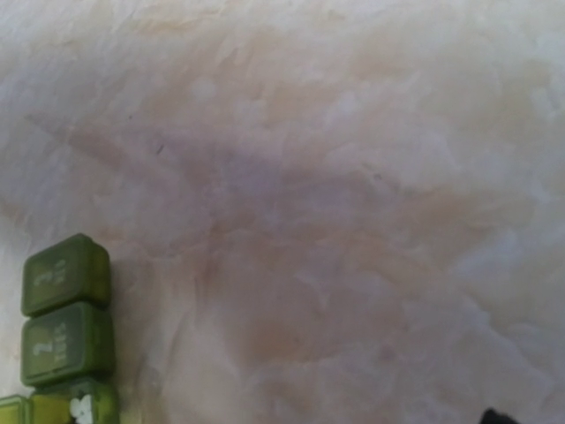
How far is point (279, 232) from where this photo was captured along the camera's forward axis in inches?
6.64

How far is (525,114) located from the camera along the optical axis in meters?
0.146

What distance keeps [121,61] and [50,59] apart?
0.088 metres

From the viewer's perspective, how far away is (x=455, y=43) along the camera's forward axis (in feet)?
0.555

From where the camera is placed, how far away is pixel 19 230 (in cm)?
23.9

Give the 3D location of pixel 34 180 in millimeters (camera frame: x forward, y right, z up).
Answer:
(251, -146, 19)

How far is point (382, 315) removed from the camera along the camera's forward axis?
0.141 m

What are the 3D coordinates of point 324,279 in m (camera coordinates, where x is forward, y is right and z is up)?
(0.154, 0.016, -0.023)

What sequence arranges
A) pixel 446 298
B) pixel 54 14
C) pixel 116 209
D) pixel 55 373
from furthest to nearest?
pixel 54 14
pixel 116 209
pixel 55 373
pixel 446 298

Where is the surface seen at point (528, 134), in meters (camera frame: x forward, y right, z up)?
(0.143, 0.087, 0.027)

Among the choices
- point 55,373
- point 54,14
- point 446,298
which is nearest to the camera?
point 446,298

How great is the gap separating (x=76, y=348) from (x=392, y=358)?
114 millimetres

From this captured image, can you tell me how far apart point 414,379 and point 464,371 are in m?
0.015

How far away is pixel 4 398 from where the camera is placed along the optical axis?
0.551ft

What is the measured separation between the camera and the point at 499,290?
0.423ft

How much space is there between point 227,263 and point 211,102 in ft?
0.272

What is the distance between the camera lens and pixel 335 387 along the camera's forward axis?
138 mm

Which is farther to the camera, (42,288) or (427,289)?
(42,288)

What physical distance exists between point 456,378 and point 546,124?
0.091 metres

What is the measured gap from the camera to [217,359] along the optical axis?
159 mm

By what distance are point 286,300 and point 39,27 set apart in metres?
0.335

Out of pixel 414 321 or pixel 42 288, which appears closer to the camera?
pixel 414 321

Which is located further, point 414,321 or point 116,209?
point 116,209
